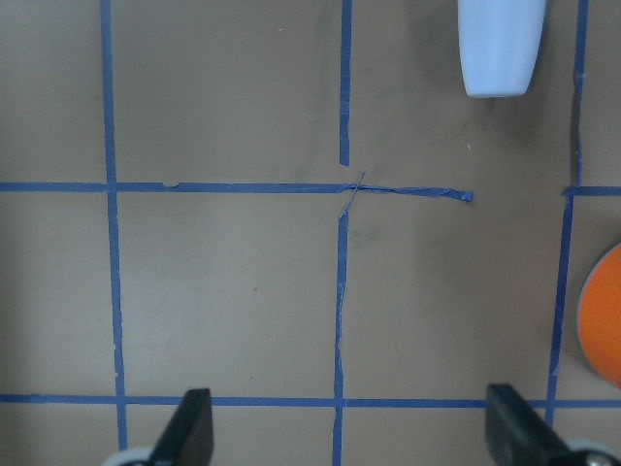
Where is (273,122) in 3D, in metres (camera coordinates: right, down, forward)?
(-0.040, -0.115, 0.462)

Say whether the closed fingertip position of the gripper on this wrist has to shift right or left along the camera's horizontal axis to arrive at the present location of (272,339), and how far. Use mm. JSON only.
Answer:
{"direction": "left", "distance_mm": 55}

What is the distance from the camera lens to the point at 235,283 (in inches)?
19.04

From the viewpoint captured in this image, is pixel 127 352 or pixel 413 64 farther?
pixel 127 352

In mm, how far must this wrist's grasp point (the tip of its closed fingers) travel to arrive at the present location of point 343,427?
379

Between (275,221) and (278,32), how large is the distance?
7.50 inches

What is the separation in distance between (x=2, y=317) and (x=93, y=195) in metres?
0.172

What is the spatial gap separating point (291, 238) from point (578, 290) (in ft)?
1.029

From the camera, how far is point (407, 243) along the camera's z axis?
477 millimetres

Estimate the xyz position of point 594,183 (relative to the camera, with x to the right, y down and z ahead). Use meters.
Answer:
(0.295, -0.053, 0.468)

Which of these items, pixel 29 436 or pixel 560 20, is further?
pixel 29 436

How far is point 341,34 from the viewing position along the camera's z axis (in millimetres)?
451

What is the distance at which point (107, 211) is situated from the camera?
0.475 m

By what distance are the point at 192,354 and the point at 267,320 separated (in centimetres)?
9.1

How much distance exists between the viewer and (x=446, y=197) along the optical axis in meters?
0.471

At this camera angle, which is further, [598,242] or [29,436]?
[29,436]

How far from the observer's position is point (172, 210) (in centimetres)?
47.4

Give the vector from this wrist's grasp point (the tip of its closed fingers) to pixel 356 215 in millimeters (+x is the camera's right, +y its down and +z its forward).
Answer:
(35, -78, 313)

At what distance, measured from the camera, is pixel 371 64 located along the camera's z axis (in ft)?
1.493

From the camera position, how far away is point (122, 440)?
507 millimetres

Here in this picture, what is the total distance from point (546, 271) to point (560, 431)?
186mm

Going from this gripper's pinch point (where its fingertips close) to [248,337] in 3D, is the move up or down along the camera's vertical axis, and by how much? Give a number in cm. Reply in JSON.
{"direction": "down", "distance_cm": 5.4}

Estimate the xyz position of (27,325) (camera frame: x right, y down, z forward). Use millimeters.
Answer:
(-310, 100, 490)

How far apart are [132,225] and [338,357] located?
26.2cm

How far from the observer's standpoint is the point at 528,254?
47.8cm
